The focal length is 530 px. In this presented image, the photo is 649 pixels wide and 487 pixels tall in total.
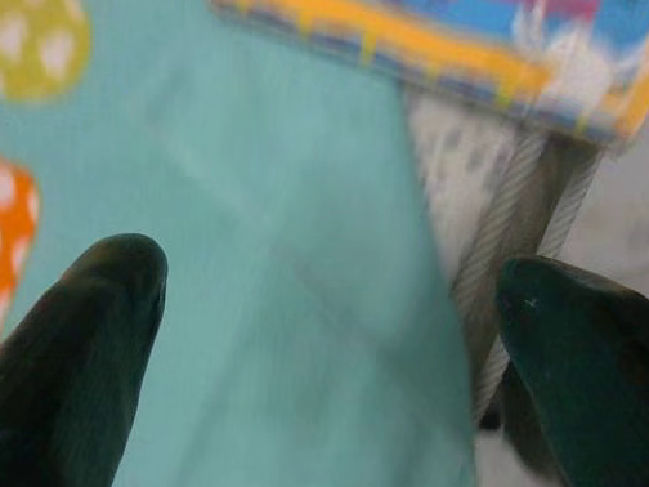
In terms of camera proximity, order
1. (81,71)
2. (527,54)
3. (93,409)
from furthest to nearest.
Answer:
1. (81,71)
2. (527,54)
3. (93,409)

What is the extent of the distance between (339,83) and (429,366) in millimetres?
114

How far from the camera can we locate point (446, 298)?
0.200 metres

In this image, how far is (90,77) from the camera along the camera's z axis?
0.234 meters

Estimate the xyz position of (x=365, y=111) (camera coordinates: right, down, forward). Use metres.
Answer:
(0.016, -0.051, 0.204)

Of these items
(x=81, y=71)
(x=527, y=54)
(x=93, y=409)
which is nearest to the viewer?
(x=93, y=409)

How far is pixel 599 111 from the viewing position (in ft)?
0.619

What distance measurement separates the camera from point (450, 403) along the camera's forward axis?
0.197 metres

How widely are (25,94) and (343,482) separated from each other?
0.735 ft

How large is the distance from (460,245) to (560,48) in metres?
0.078

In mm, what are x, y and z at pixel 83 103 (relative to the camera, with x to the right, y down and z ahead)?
(-111, -64, 234)

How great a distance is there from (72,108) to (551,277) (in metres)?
0.223

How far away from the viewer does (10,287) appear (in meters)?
0.242

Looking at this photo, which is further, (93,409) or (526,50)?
(526,50)

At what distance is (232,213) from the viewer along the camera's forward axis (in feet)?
0.701

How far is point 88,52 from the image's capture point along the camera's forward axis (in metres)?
0.235

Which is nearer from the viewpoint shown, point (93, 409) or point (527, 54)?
point (93, 409)

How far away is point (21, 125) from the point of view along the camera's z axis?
0.792 feet

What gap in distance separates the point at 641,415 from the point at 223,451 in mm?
175

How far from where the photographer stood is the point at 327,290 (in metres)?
0.203

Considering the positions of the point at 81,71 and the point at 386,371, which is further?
the point at 81,71

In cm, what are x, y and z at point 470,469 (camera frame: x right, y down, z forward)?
(5.3, 8.3, 19.5)

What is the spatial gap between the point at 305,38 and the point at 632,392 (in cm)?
18.0
